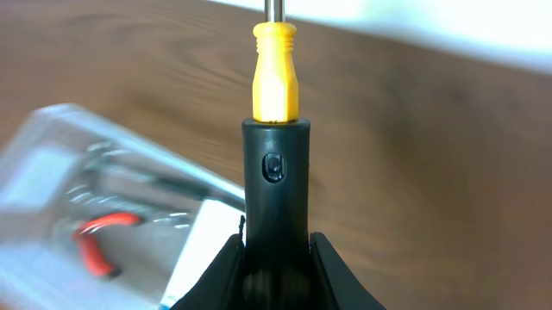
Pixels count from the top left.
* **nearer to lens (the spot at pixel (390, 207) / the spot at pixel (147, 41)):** The spot at pixel (390, 207).
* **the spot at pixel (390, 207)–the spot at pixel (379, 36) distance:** 0.26 m.
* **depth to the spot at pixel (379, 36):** 0.44 m.
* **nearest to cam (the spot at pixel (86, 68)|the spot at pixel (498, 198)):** The spot at pixel (498, 198).
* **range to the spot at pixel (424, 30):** 0.40 m.
